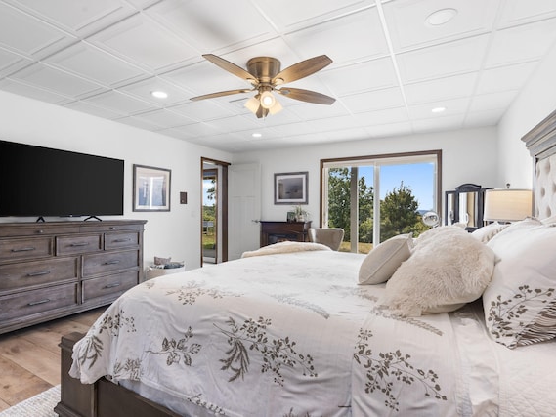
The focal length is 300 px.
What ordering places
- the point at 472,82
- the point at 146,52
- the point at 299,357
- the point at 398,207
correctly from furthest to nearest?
1. the point at 398,207
2. the point at 472,82
3. the point at 146,52
4. the point at 299,357

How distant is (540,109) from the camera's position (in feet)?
8.37

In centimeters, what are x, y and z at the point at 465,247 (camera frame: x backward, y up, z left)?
(-122, -16, -76)

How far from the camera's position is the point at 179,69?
2.65m

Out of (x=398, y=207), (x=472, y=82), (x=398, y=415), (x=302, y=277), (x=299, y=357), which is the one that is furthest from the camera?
(x=398, y=207)

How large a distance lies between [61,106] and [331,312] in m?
4.08

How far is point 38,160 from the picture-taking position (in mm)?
3181

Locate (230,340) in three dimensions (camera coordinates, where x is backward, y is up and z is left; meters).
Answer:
(-1.19, -0.53, 0.19)

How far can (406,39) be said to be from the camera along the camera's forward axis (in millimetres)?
2190

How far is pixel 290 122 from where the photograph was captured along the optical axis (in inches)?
166

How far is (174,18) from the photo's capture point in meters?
1.96

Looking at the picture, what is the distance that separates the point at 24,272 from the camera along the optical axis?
2.85 m

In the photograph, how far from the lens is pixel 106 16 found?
1.94 m

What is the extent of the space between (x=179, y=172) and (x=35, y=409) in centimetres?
391

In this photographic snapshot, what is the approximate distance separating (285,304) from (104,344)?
971 mm

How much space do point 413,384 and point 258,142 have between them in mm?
4924

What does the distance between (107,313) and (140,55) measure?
2.00m

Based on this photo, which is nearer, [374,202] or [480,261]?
[480,261]

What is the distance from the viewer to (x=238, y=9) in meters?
1.87

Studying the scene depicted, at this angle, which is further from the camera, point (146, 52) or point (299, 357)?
point (146, 52)

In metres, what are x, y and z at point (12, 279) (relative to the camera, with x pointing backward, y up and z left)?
(-2.76, -0.66, 2.47)

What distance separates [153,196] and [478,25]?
4.44 metres

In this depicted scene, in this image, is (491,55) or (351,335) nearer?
(351,335)
